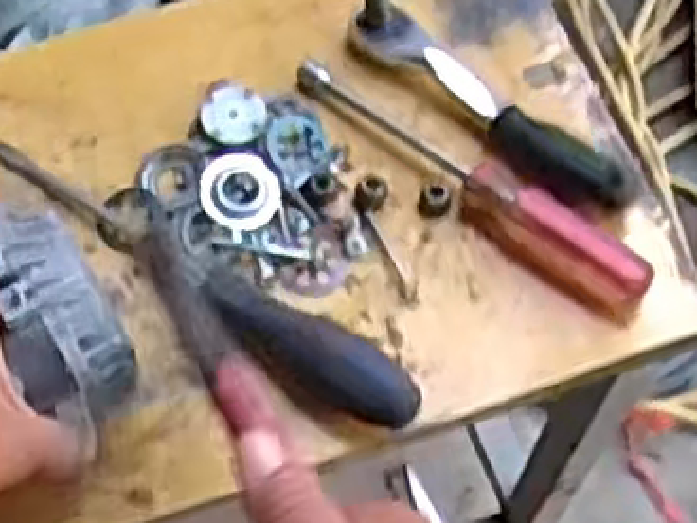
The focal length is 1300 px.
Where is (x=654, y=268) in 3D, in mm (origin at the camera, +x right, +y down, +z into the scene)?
(127, 3, 557)

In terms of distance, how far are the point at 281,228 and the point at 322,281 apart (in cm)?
3.0

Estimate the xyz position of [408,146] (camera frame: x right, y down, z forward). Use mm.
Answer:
(26, -50, 575)

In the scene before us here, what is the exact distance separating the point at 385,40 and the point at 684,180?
1.830ft

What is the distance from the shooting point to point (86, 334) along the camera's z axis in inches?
17.73

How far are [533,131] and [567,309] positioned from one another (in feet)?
0.26

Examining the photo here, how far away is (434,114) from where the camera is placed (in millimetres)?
591

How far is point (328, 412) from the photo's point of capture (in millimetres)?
511

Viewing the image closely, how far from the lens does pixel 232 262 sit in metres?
0.55

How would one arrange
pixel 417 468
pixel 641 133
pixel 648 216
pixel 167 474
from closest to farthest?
pixel 167 474, pixel 648 216, pixel 417 468, pixel 641 133

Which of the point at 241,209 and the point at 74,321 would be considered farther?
the point at 241,209

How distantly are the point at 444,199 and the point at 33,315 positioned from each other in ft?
0.64

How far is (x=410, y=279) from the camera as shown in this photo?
1.799ft

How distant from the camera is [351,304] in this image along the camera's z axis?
1.785 ft

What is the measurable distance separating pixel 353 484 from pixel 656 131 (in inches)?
15.55

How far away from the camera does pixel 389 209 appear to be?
1.856 ft

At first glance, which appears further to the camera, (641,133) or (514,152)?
(641,133)

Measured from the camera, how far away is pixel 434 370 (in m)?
0.53

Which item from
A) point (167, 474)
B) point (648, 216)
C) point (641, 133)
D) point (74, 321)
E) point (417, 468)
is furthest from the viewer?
point (641, 133)

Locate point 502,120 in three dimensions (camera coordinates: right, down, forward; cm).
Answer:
(6.7, -6.1, 57.2)

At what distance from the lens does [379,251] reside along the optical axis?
554 millimetres

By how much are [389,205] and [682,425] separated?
0.50 metres

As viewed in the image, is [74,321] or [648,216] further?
[648,216]
